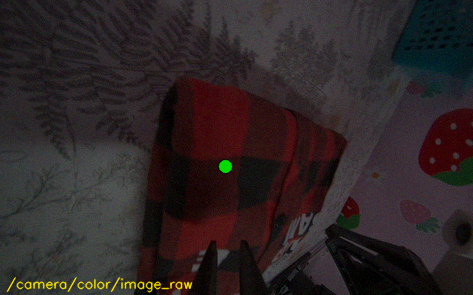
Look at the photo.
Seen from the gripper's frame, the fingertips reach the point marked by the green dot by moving 2 mm left, 34 mm up and 29 mm forward.
